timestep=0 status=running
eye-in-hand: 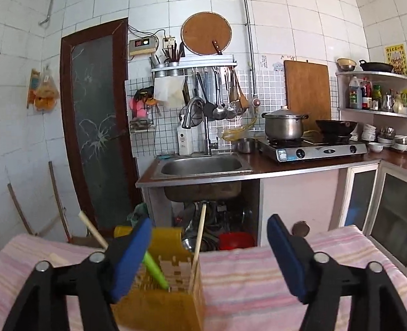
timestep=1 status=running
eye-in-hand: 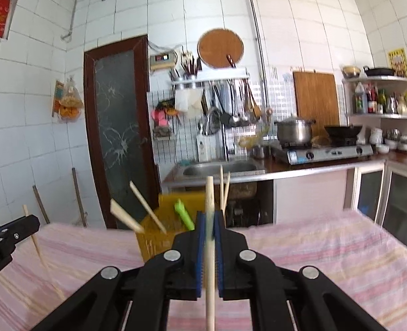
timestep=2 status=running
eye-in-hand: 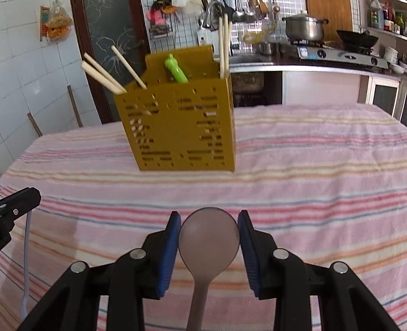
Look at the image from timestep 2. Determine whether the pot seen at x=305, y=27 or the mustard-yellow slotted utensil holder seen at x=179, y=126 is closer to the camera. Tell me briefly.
The mustard-yellow slotted utensil holder sits closer.

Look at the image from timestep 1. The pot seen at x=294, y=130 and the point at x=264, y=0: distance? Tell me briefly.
roughly 129 cm

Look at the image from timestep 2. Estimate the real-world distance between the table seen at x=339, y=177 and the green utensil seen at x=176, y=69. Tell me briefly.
Approximately 27 cm.

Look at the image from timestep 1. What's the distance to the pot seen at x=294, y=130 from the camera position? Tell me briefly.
It's 116 cm away.

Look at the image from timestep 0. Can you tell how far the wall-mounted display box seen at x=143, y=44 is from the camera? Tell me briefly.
126 cm, roughly.

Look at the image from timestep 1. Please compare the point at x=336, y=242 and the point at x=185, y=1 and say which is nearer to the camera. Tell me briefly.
That would be the point at x=336, y=242.

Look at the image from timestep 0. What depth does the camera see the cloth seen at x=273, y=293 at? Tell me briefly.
I'd say 30 cm.

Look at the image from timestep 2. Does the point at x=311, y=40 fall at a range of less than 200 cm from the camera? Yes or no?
yes

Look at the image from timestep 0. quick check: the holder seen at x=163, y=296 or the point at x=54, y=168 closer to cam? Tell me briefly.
The holder seen at x=163, y=296 is closest.

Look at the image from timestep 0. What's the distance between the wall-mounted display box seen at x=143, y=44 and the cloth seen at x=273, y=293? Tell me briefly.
approx 158 cm

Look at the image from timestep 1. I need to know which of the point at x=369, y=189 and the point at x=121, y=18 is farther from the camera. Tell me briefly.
I'd go with the point at x=121, y=18.

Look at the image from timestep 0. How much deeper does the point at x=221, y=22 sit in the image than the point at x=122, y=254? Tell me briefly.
by 116 cm

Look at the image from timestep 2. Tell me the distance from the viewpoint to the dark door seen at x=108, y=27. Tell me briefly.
122 cm or so.

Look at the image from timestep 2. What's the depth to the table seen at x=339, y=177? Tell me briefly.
It's about 23 cm away.

